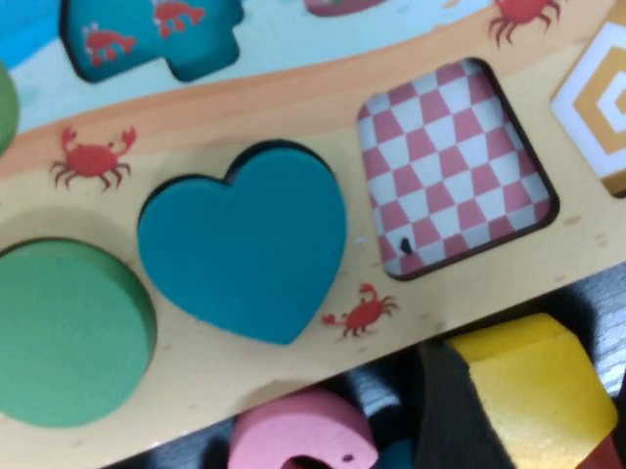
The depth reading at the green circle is 4 in.
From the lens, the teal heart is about 4 in away.
